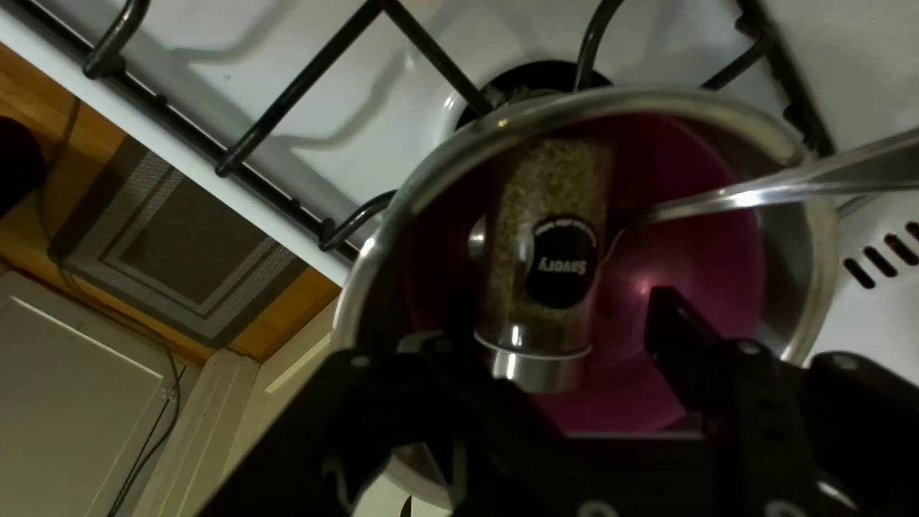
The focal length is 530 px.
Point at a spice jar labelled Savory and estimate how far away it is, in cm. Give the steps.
Position in the image: (547, 209)
Edges: (485, 256), (598, 269)
Span in the image = sqrt((598 - 485)^2 + (269 - 256)^2) = 114 px
Physical span: about 3.9 cm
Distance = focal length * physical span / span in the image = 530 * 3.9 / 114 = 18.1 cm
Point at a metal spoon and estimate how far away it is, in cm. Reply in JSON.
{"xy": [876, 167], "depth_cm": 13.9}
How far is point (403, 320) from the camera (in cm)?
18.9
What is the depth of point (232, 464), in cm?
128.7
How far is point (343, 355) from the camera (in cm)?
11.5
